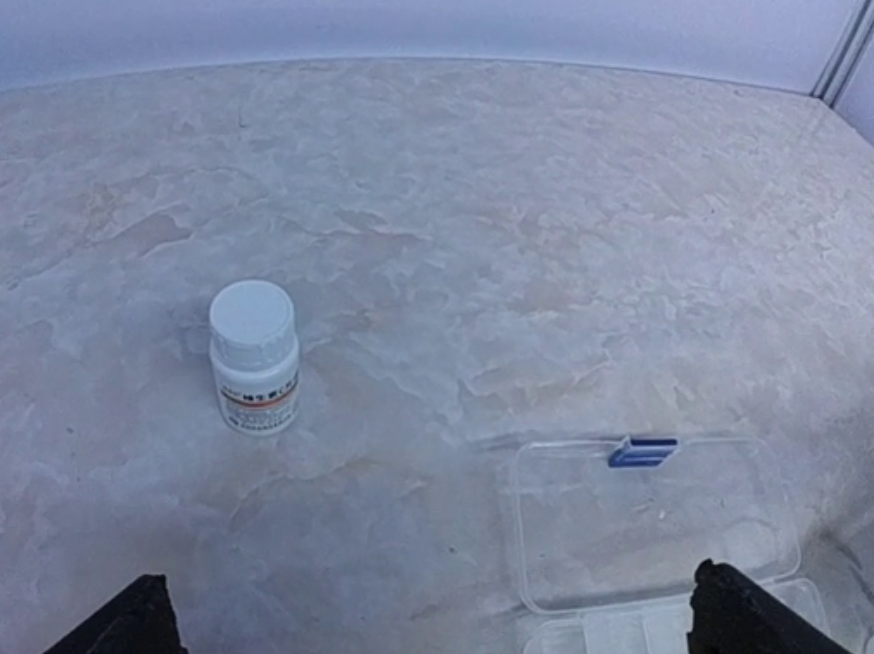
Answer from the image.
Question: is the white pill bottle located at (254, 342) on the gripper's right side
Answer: Nope

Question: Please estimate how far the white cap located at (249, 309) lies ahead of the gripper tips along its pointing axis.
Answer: 11.7 cm

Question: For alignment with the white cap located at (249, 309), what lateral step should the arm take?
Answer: Left by 6.0 cm

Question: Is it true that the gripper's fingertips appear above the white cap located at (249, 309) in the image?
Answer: Nope

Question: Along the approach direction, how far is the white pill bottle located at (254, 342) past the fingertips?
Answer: 10.6 cm

